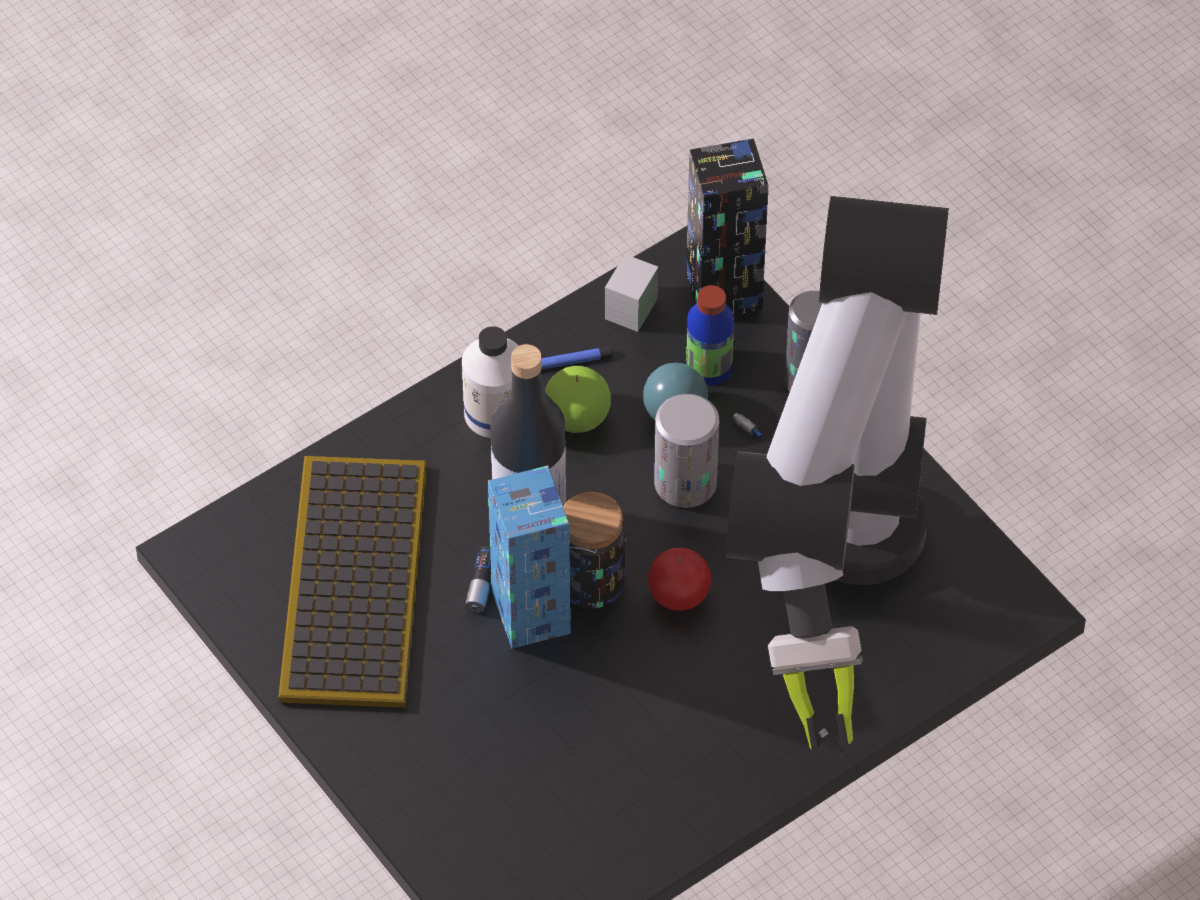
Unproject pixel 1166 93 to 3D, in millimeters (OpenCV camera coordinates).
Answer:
(781, -492, 5997)

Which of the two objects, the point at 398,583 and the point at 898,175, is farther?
the point at 898,175

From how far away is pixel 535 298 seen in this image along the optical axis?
5.794 meters

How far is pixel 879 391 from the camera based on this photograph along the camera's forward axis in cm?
429.4

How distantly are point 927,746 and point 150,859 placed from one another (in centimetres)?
96.8

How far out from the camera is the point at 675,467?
452.7 cm

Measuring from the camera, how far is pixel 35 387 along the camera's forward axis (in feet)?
18.735

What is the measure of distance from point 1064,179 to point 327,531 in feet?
5.578

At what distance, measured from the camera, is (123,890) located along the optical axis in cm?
527.8

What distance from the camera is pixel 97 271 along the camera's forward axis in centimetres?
582.0

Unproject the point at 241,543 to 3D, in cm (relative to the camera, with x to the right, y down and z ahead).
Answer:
(-37.6, 9.8, 456.3)

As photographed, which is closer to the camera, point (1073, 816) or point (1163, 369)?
point (1073, 816)

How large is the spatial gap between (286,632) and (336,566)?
0.095m

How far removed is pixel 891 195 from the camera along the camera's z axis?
5.894 metres

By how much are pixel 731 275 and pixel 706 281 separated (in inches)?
1.09

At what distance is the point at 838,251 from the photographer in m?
4.127

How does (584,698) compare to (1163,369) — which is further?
(1163,369)
